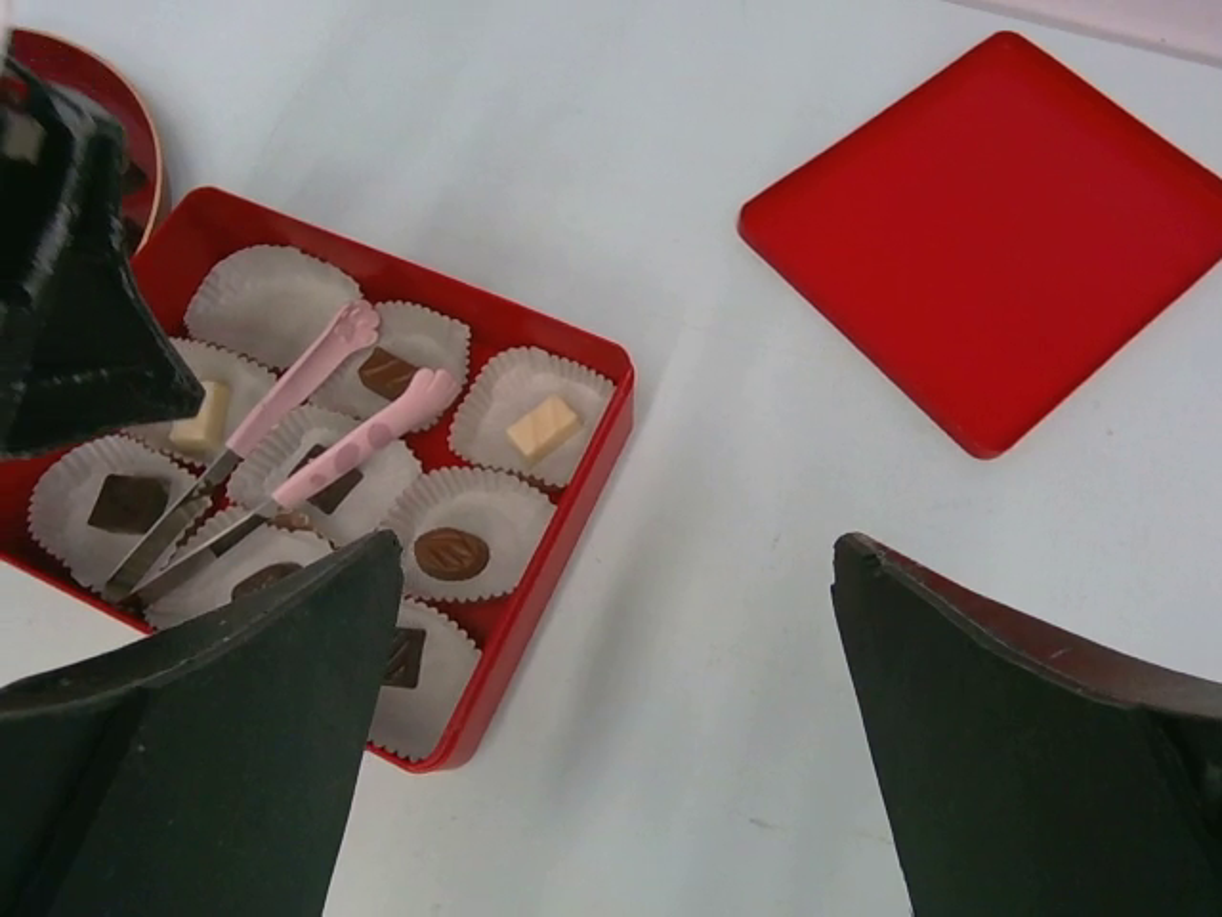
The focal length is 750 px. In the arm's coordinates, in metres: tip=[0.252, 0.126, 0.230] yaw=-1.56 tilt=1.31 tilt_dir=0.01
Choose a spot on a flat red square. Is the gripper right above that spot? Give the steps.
Flat red square: at (984, 239)
Where the gripper would land: (627, 690)
Offset right in the picture ≈ 0.210 m
Offset up in the picture ≈ 0.247 m
Picture right, in the arm's axes = (cos(yaw), sin(yaw)) = (cos(-1.56), sin(-1.56)) = (0.011, -1.000)
Picture up, in the arm's axes = (-sin(yaw), cos(yaw)) = (1.000, 0.011)
Move = offset right · picture right + offset up · picture up = 0.210 · (0.011, -1.000) + 0.247 · (1.000, 0.011) = (0.249, -0.207) m
Target = tip + move = (0.252, 0.126) + (0.249, -0.207) = (0.501, -0.081) m
Distance to move = √(0.249² + (-0.207)²) = 0.324 m
Lined up (within 0.02 m)? 0.324 ≥ 0.02, so no
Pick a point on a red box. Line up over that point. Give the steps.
Red box: at (545, 583)
Where the gripper would land: (627, 690)
Offset right in the picture ≈ -0.036 m
Offset up in the picture ≈ 0.041 m
Picture right, in the arm's axes = (cos(yaw), sin(yaw)) = (cos(-1.56), sin(-1.56)) = (0.011, -1.000)
Picture up, in the arm's axes = (-sin(yaw), cos(yaw)) = (1.000, 0.011)
Move = offset right · picture right + offset up · picture up = -0.036 · (0.011, -1.000) + 0.041 · (1.000, 0.011) = (0.041, 0.036) m
Target = tip + move = (0.252, 0.126) + (0.041, 0.036) = (0.293, 0.162) m
Distance to move = √(0.041² + 0.036²) = 0.055 m
Lined up before moving (within 0.02 m)? 0.055 ≥ 0.02, so no
